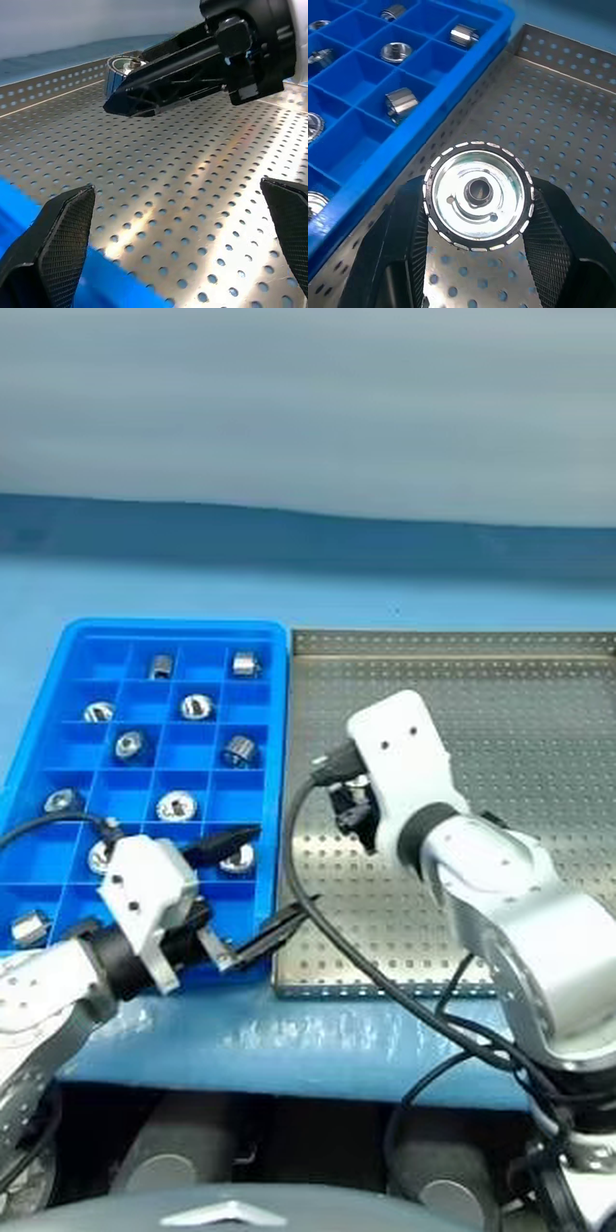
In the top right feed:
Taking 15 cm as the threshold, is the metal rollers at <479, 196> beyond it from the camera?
no
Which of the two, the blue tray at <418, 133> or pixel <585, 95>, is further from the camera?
pixel <585, 95>
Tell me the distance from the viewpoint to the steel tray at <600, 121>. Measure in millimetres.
about 303 mm
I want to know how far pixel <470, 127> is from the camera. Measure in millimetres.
about 275 mm
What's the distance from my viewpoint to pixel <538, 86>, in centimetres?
about 32.3 cm
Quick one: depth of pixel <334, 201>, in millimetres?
about 144 mm
